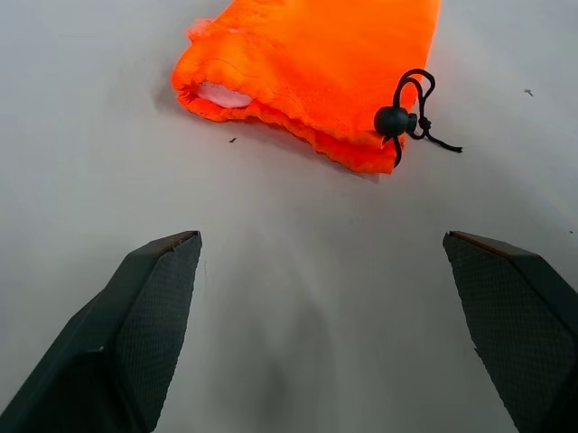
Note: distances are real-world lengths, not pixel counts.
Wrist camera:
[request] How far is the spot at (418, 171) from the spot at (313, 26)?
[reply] 104 mm
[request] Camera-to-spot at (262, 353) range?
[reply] 124 mm
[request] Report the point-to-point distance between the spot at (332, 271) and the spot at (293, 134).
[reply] 83 mm
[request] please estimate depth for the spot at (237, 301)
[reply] 133 mm
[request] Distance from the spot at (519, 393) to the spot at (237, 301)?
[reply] 91 mm
